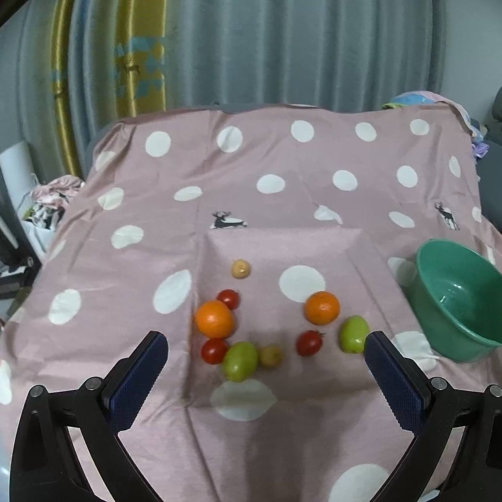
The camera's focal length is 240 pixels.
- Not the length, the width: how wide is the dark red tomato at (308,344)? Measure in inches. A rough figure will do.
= 1
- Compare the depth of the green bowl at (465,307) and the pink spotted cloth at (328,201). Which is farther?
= pink spotted cloth
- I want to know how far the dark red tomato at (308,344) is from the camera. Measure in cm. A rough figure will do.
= 25
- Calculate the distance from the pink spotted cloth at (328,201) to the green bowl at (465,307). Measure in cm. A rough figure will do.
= 37
